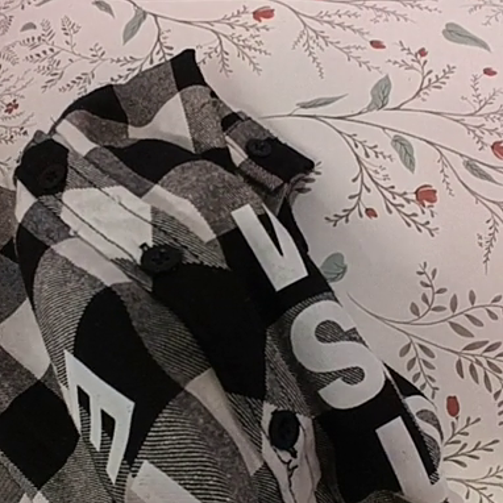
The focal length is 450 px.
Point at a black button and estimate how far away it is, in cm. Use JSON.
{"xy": [159, 258], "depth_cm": 14.3}
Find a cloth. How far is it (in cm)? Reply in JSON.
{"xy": [92, 366], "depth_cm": 12.1}
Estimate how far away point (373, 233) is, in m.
0.21
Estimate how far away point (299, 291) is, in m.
0.15
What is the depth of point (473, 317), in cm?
18.3
